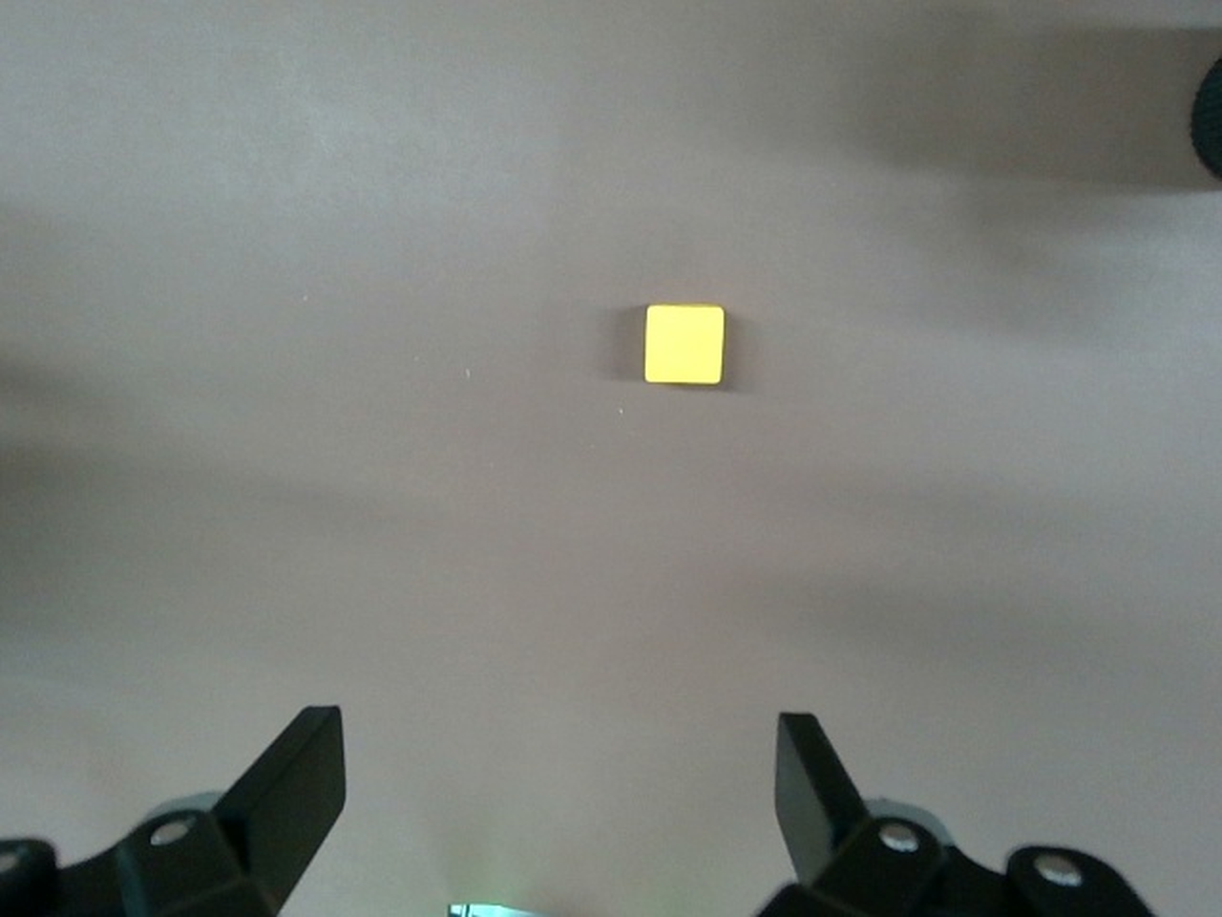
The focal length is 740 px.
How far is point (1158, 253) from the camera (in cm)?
49.6
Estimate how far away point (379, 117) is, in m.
0.508
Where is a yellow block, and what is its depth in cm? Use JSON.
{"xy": [684, 335], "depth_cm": 47.6}
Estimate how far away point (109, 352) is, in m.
0.561
